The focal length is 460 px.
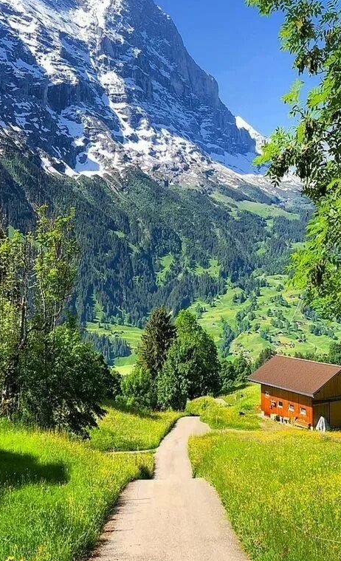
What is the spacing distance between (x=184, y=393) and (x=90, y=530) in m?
71.6

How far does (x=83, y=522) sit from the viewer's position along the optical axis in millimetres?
10800

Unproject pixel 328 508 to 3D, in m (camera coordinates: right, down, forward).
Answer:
(4.05, 5.79, 12.00)

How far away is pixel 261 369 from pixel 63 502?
6241cm

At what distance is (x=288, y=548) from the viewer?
9.19 metres

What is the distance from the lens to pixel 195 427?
48.4 metres

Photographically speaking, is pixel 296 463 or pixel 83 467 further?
pixel 296 463

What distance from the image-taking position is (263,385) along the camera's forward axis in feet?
226

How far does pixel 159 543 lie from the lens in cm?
1076

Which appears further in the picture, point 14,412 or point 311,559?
point 14,412

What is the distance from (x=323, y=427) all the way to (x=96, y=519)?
1833 inches

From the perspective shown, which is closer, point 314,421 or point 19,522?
point 19,522

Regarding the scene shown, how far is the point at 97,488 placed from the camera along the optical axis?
544 inches

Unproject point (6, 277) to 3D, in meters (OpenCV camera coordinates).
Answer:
(-7.96, -0.19, 22.13)

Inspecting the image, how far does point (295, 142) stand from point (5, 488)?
11735mm

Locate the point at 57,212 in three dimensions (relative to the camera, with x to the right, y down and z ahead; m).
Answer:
(-5.74, -3.49, 22.97)

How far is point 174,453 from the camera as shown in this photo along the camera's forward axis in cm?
2956

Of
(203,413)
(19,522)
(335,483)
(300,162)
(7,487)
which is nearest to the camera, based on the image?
(300,162)

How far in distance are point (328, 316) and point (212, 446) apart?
2044cm

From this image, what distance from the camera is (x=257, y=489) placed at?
47.1ft

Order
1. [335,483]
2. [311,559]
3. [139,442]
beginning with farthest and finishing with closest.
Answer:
[139,442] > [335,483] > [311,559]

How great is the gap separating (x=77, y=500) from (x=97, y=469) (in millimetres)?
4133

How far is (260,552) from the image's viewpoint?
373 inches
